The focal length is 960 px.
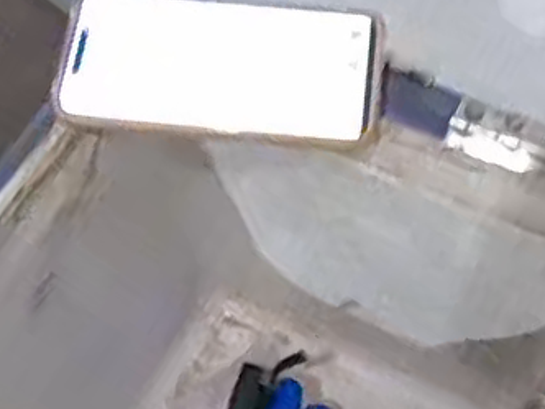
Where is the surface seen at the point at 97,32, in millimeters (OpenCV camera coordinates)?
(-92, -91, 512)

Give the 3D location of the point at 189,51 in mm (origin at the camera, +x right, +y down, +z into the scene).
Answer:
(-44, -81, 514)

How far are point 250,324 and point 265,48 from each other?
315 millimetres

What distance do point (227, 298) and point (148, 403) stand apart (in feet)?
0.339

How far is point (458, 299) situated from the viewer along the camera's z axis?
0.591 m

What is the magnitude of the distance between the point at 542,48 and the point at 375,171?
15.8 centimetres

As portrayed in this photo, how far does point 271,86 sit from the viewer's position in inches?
19.90

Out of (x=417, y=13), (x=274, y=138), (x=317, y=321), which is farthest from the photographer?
(x=317, y=321)

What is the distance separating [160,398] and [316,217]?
23.2 cm

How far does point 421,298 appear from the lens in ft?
2.019

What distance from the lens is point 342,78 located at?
0.501 metres

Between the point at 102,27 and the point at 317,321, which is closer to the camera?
the point at 102,27

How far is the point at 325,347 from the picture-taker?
29.67 inches

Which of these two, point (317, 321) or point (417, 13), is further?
point (317, 321)

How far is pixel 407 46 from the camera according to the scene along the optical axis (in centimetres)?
60.9

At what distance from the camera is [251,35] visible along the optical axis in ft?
1.699

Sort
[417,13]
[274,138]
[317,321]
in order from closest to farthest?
1. [274,138]
2. [417,13]
3. [317,321]

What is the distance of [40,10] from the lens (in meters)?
1.758

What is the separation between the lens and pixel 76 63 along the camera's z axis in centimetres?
50.5

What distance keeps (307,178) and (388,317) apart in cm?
15.5

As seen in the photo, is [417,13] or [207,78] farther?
[417,13]

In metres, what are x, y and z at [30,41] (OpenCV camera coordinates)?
(-0.441, -0.296, 1.771)

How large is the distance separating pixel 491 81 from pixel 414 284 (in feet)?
0.444
